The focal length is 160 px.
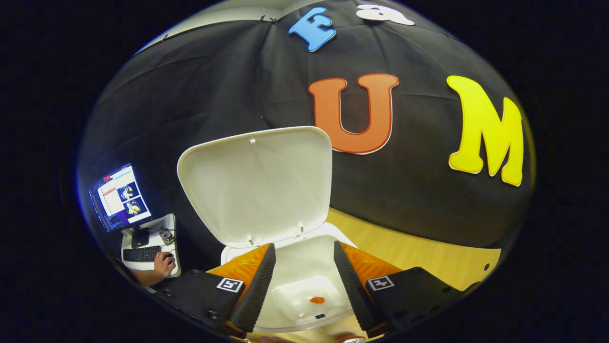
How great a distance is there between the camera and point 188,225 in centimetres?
65.9

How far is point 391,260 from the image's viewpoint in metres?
0.397

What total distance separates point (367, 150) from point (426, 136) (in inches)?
8.48

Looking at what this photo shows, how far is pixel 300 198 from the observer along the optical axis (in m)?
0.241

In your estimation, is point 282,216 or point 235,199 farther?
point 282,216

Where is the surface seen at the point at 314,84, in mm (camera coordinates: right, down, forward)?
(34, -429, 534)

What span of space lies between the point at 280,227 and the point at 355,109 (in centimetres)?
47.0

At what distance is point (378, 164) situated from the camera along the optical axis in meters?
0.473

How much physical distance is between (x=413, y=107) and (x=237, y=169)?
1.548ft

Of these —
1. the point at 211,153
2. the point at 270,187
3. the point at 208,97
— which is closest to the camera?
the point at 211,153

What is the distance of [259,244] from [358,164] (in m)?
0.440

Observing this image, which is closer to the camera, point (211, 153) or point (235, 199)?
point (211, 153)

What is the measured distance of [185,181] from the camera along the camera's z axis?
0.502ft

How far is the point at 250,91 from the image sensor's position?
0.708 m

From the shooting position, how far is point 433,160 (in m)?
0.329

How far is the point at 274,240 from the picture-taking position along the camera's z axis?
251mm

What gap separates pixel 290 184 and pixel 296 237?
12.3 centimetres

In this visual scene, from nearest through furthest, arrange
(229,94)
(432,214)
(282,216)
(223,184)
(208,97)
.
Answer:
(223,184), (282,216), (432,214), (208,97), (229,94)

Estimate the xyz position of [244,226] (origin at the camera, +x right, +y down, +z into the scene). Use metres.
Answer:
(-0.099, 0.092, 0.220)

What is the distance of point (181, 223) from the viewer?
63.0 centimetres

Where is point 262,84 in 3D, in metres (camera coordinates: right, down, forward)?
(-0.244, -0.576, 0.691)

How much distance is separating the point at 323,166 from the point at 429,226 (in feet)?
1.676
